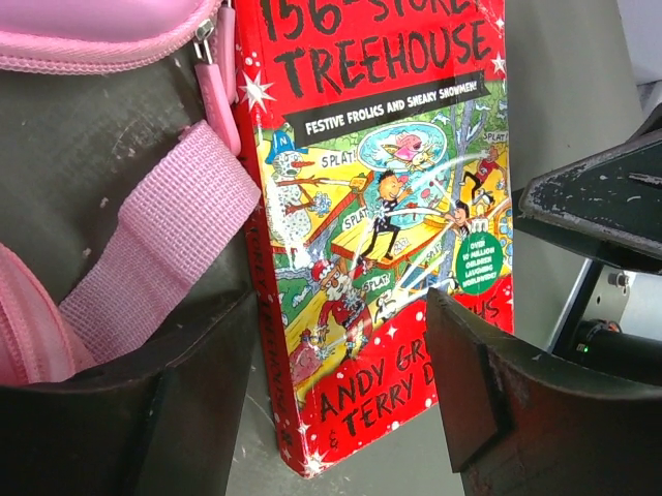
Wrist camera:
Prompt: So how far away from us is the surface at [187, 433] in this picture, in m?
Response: 0.085 m.

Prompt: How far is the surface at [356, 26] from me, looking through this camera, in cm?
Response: 14.6 cm.

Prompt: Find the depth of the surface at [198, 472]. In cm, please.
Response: 9.1 cm.

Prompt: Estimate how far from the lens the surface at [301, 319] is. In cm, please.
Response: 14.5 cm.

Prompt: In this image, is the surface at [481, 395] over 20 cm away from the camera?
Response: No.

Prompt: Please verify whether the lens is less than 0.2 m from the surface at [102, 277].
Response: Yes.

